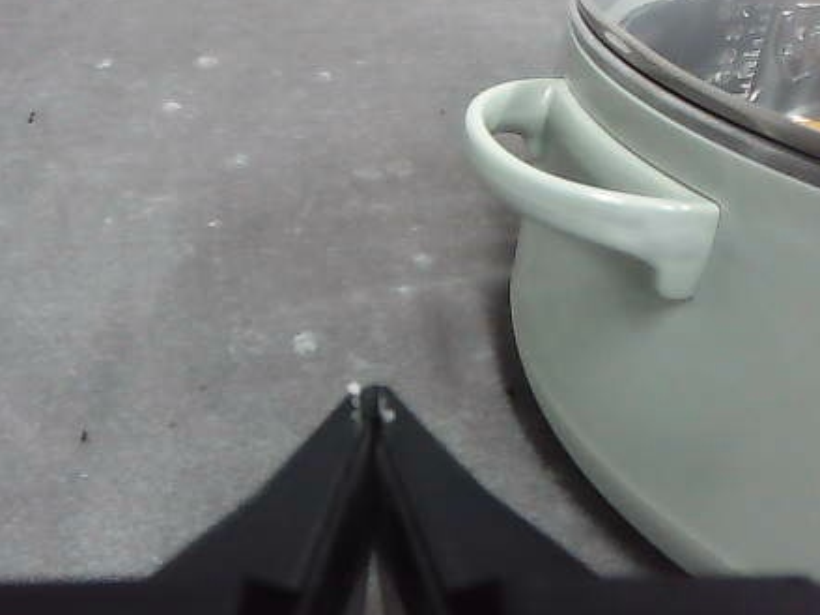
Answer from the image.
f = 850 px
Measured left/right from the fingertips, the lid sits 16 cm to the right.
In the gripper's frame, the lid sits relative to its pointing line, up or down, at 4 cm up.
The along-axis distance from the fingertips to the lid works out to 21 cm.
